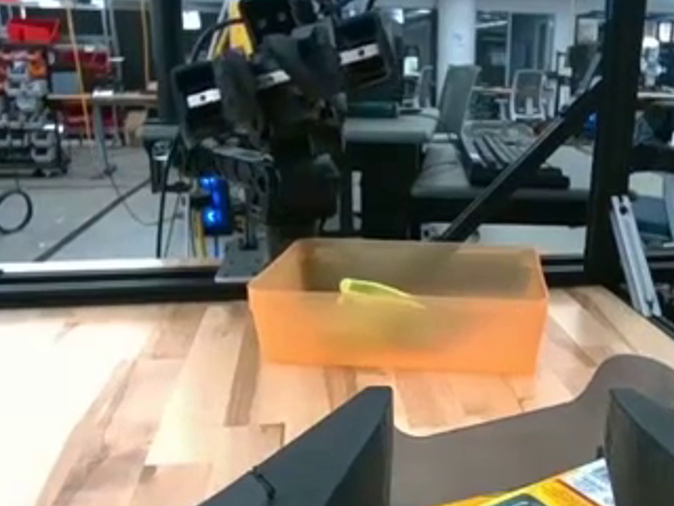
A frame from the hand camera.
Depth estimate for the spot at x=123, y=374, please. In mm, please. 588
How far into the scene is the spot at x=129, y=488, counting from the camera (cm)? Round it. 43
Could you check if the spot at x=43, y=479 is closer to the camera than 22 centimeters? nope
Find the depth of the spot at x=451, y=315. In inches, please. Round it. 22
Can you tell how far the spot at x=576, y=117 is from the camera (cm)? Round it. 76
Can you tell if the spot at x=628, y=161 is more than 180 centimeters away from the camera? nope
